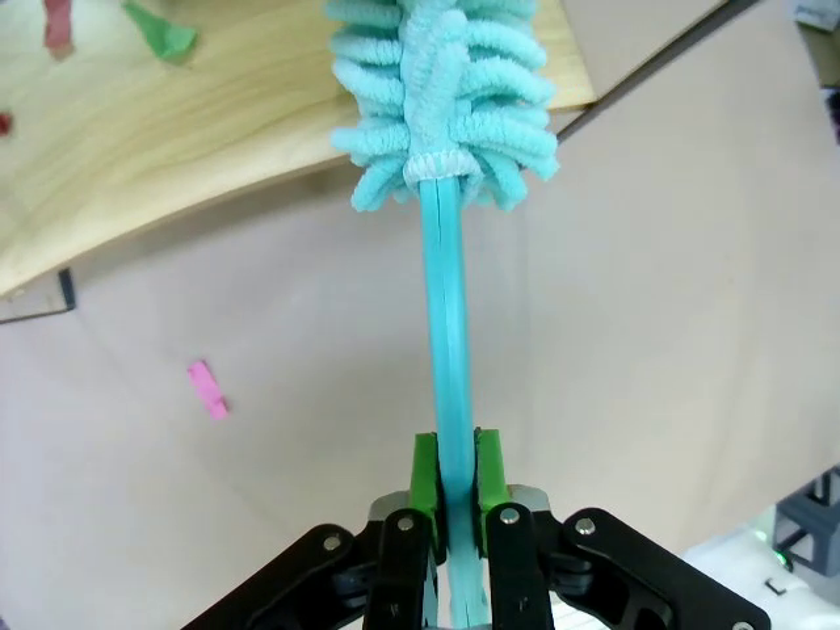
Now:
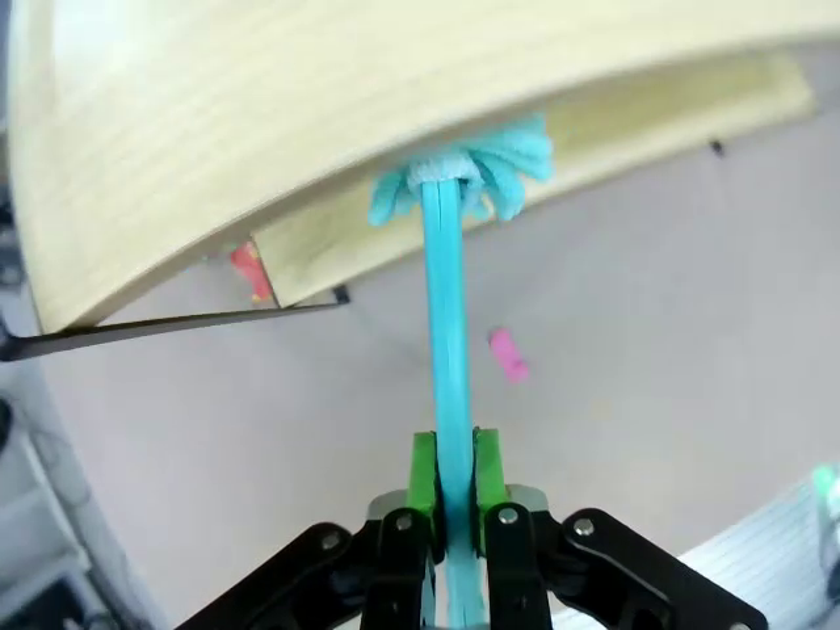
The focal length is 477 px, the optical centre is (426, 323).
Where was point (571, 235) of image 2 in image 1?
[291, 264]
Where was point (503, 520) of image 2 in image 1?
on the gripper
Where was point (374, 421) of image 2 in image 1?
[93, 432]
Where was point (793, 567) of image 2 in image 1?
out of view
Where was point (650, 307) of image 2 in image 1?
[381, 362]
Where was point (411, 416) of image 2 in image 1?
[122, 434]
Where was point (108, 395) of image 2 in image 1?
out of view
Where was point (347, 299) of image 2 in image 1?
[73, 304]
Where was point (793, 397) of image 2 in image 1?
[589, 493]
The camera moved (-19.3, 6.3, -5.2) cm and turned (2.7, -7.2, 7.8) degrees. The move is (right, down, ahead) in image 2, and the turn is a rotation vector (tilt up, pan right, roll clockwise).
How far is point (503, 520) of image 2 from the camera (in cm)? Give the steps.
In image 1: it moves with the camera, so can't triangulate
Estimated depth ≈ 10.3 cm
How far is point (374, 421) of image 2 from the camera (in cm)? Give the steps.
In image 1: (93, 432)
Lens distortion: too large to triangulate
Estimated depth ≈ 43.3 cm
